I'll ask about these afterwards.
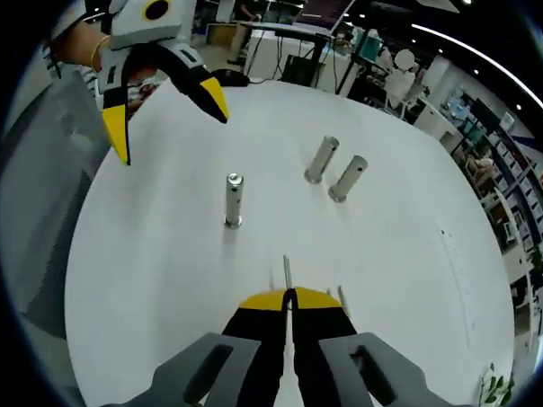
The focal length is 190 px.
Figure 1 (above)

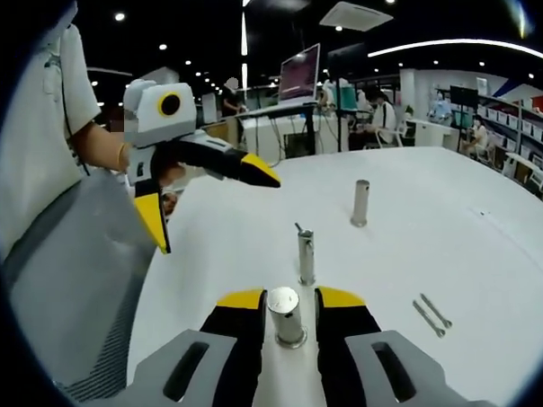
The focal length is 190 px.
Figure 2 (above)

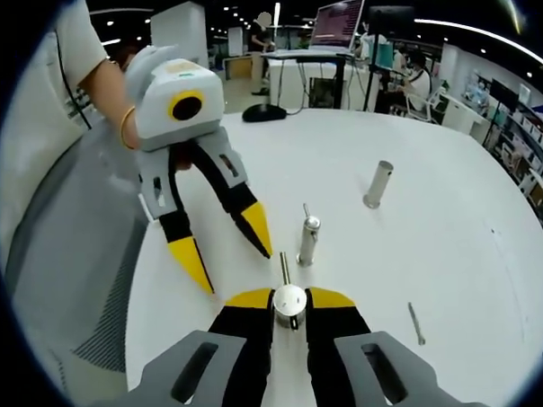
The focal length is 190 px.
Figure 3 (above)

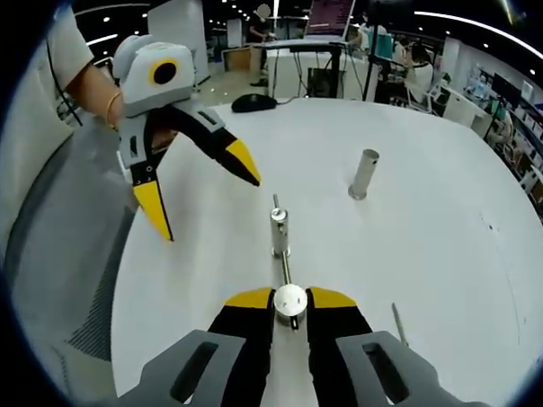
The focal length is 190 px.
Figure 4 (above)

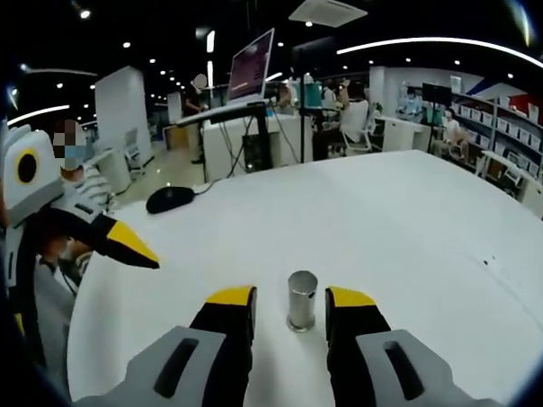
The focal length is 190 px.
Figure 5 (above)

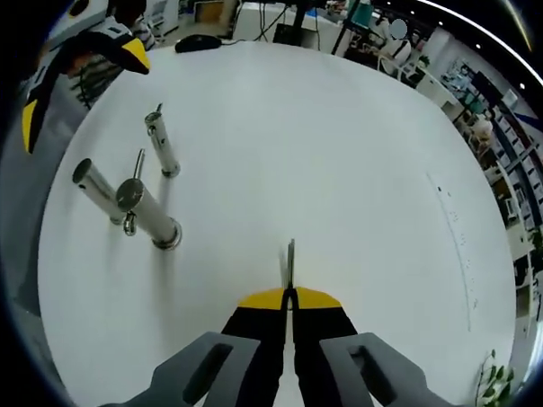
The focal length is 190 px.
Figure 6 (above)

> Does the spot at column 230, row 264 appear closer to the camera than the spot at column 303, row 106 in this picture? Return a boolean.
true
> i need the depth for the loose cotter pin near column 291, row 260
about 141 mm
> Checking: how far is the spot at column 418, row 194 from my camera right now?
about 209 mm
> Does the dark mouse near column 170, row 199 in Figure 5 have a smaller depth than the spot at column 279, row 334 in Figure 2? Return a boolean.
false
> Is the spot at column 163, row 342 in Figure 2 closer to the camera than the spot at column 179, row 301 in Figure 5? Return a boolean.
true
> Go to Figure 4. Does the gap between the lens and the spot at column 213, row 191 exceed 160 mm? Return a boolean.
true
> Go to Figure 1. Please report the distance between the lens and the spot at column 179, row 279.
about 146 mm
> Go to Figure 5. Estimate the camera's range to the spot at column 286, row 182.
about 405 mm
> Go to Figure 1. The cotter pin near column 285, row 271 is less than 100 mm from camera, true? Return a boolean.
false
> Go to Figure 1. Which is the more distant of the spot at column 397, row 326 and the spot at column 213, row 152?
the spot at column 213, row 152
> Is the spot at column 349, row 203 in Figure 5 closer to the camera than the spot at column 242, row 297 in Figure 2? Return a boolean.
false
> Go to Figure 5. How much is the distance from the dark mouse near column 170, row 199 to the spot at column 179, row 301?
about 234 mm
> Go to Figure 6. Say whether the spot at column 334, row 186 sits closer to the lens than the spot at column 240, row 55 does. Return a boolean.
true
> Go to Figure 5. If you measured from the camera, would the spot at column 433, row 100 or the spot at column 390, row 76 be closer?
the spot at column 433, row 100
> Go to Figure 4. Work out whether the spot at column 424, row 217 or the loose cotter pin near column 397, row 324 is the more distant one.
the spot at column 424, row 217
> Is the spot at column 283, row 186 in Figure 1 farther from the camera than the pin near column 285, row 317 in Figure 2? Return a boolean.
true
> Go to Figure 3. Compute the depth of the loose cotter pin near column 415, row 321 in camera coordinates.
about 122 mm
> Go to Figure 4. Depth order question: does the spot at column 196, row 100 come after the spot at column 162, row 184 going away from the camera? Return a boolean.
false
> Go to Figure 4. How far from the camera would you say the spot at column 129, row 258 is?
about 181 mm
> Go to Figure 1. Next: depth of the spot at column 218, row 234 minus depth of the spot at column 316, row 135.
about -142 mm
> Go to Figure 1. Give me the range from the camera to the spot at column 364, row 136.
about 374 mm
